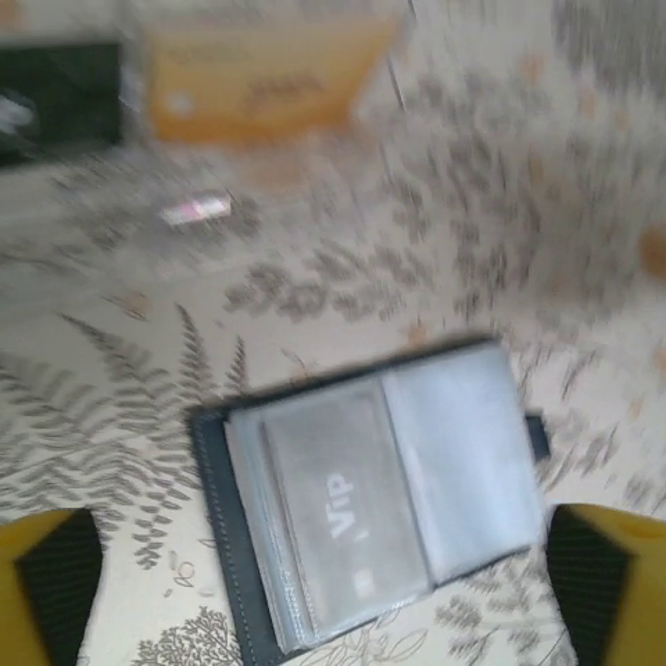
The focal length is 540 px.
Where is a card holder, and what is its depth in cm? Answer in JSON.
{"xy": [400, 457], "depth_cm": 23.4}
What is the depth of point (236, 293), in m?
0.228
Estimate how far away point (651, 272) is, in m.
0.334
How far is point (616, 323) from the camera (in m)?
0.315
